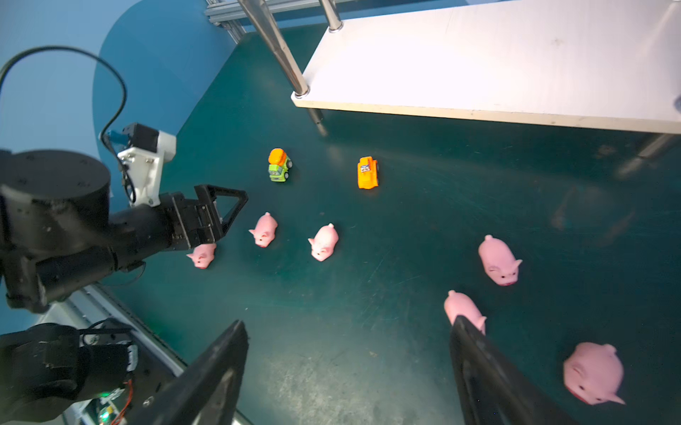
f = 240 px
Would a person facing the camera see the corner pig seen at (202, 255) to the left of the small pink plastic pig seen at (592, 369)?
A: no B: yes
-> A: no
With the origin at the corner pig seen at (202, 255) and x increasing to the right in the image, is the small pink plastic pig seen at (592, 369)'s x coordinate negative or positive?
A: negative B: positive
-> B: positive
